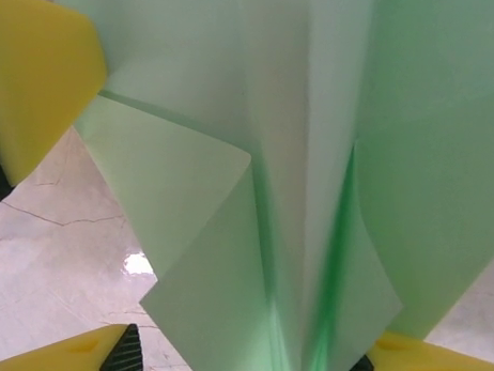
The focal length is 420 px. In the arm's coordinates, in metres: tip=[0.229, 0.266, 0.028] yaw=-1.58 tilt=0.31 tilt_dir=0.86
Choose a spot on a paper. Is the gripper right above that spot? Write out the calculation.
Paper: pixel (326, 125)
Going straight down, the gripper lands at: (237, 337)
Gap right in the picture ≈ 0.018 m
Gap up in the picture ≈ 0.047 m
Picture right, in the arm's axes = (cos(yaw), sin(yaw)) = (cos(-1.58), sin(-1.58)) = (-0.009, -1.000)
Picture up, in the arm's axes = (-sin(yaw), cos(yaw)) = (1.000, -0.009)
Move = gap right × picture right + gap up × picture up = 0.018 × (-0.009, -1.000) + 0.047 × (1.000, -0.009) = (0.047, -0.018) m
New position = tip + move = (0.229, 0.266) + (0.047, -0.018) = (0.276, 0.248) m
Distance to move = √(0.047² + (-0.018)²) = 0.050 m
Lined up (within 0.02 m)? 0.050 ≥ 0.02, so no
